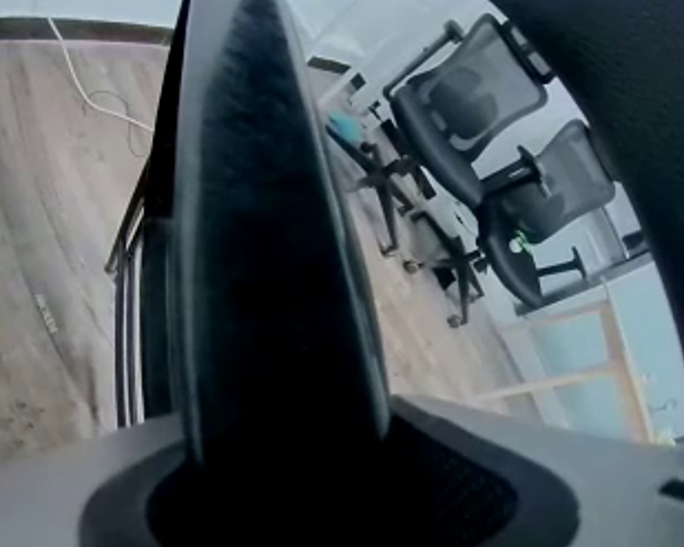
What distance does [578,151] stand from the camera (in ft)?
4.477

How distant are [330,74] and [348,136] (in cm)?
38.9

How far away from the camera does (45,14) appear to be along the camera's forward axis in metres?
0.561

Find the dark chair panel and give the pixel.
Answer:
(266, 231)

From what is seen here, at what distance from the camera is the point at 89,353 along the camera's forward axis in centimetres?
57.6

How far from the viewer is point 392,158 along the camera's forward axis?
1568 millimetres

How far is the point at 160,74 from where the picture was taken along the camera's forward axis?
81.0 cm

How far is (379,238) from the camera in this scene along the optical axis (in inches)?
53.33

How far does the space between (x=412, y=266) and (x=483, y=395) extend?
815mm

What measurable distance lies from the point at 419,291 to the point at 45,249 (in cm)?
132.3

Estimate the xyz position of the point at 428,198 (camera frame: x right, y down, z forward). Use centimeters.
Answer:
(46.1, -39.5, 171.3)

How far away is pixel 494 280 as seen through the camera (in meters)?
2.114

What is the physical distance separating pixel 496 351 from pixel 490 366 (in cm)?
15.8

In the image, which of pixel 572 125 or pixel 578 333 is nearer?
pixel 572 125

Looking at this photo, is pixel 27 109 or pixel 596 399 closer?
pixel 27 109

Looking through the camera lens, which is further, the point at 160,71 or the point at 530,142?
the point at 530,142

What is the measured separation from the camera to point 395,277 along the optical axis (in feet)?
4.450

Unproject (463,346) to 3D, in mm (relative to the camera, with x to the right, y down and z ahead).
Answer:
(608, 372, 1625)
